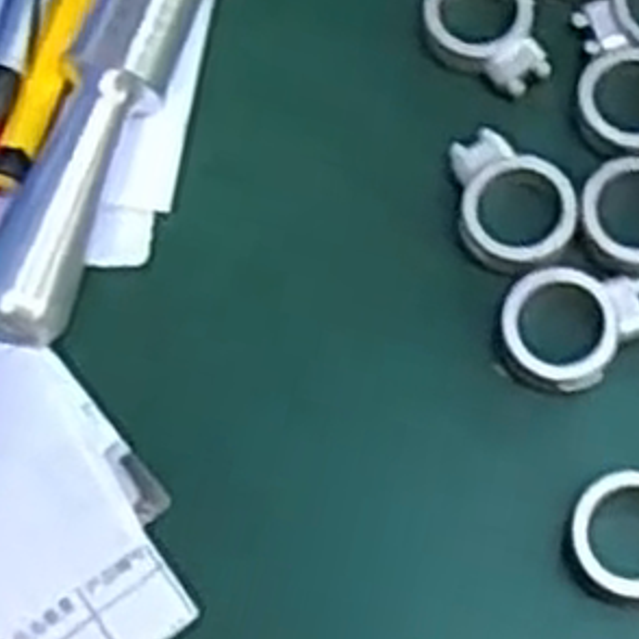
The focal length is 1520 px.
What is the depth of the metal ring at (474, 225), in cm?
34.5
